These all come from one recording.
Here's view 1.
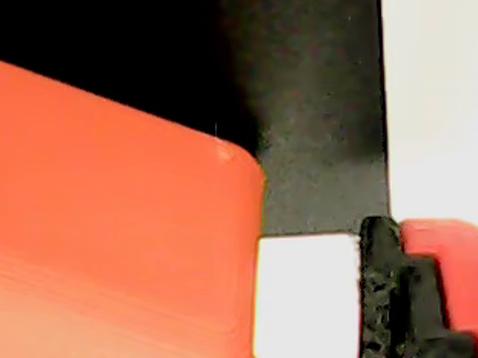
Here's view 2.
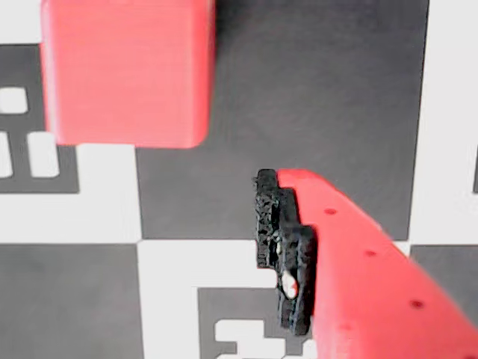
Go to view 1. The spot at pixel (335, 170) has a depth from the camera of 154 millimetres.
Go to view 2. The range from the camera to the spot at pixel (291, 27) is 152 millimetres.
